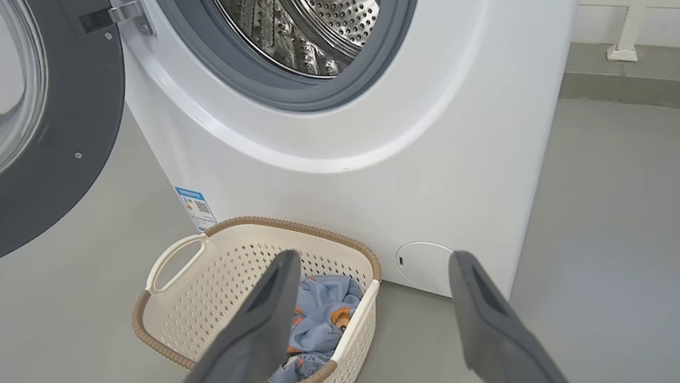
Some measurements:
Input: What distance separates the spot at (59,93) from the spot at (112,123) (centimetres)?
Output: About 6.3 cm apart.
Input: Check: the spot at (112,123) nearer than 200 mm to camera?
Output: No.
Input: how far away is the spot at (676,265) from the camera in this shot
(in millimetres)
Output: Somewhere near 517 mm.
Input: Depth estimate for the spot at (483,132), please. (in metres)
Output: 0.342 m, roughly.
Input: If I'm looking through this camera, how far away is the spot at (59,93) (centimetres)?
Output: 41.3 cm, roughly.
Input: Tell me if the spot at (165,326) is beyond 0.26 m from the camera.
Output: Yes.
